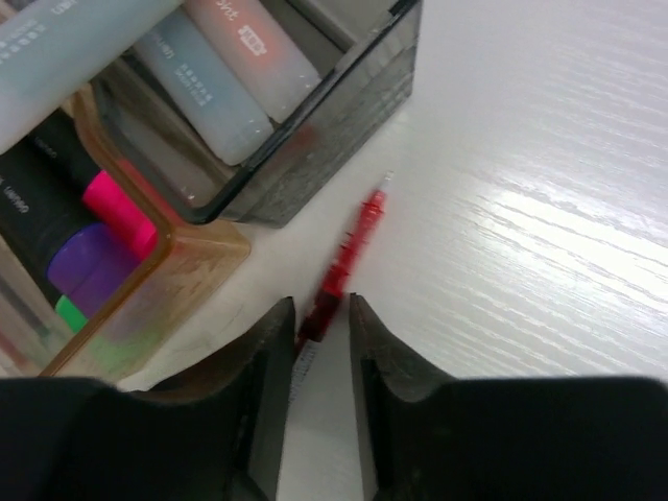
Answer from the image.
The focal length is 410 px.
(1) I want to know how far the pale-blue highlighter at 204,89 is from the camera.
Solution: 14.8 cm
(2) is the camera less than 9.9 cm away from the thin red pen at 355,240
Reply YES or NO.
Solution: NO
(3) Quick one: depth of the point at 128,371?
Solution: 15.4 cm
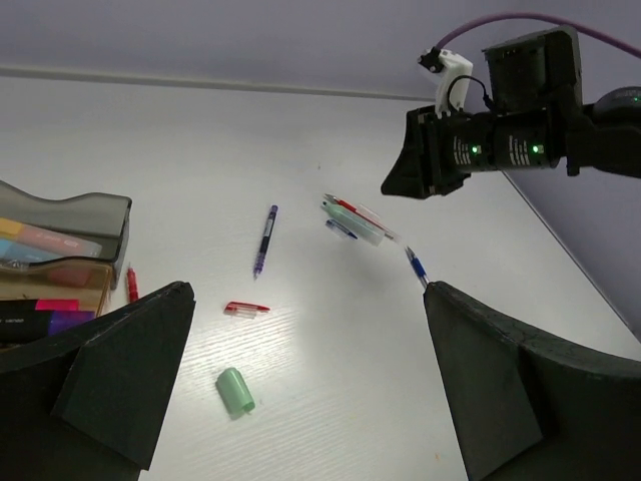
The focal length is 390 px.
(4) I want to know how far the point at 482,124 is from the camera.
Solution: 38.6 cm
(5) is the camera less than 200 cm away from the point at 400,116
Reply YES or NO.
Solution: YES
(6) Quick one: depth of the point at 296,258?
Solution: 51.4 cm
